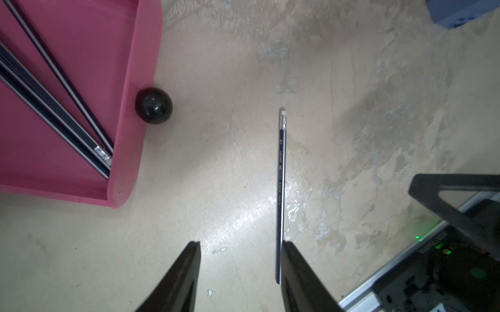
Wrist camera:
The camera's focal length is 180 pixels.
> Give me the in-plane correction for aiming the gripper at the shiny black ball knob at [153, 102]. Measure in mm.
74 left; 58 up
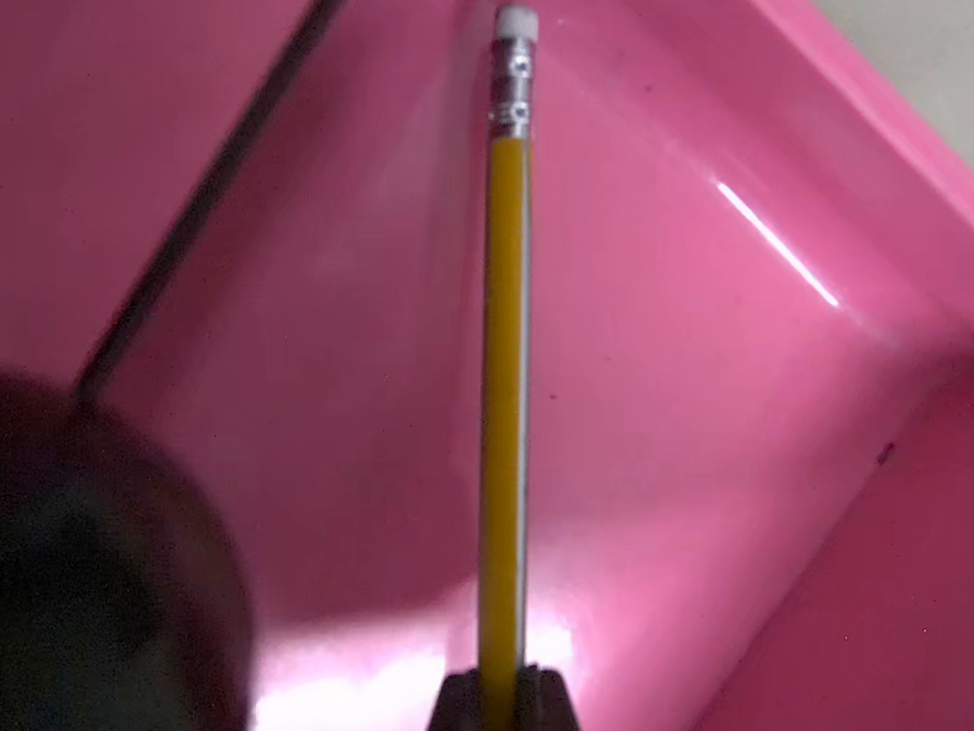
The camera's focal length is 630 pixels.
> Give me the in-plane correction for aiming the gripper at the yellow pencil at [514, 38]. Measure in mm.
0 left; 85 up
